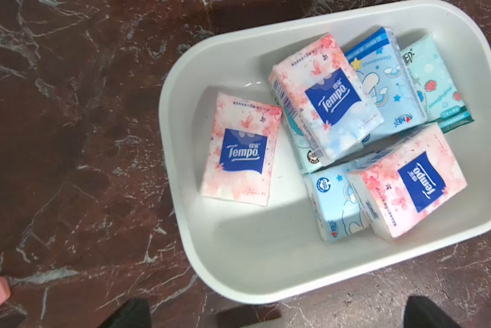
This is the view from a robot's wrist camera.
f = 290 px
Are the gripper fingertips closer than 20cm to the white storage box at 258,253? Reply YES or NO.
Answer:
YES.
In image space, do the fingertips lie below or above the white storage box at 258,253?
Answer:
Below.
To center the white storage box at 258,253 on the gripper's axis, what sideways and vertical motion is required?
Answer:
Left by 1.4cm, then down by 8.3cm.
